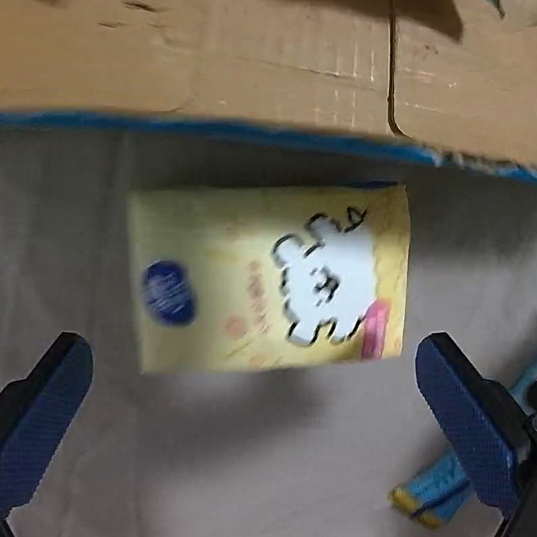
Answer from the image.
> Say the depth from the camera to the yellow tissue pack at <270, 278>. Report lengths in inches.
It's 4.7 in away.
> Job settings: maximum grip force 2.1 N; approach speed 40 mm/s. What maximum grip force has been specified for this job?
The specified maximum grip force is 2.1 N.
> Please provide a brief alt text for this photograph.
Yellow packet with cartoon animal between gripper fingers
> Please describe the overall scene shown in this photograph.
A pale yellow packet printed with a white cartoon animal and a dark blue oval lies on a grey surface, between two open gripper fingers with dark blue pads. A worn brown cardboard-like object with a blue edge runs along the top of the view. A blue and yellow item is partly visible at the lower right.
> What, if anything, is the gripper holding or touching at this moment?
Nothing; the gripper is open.
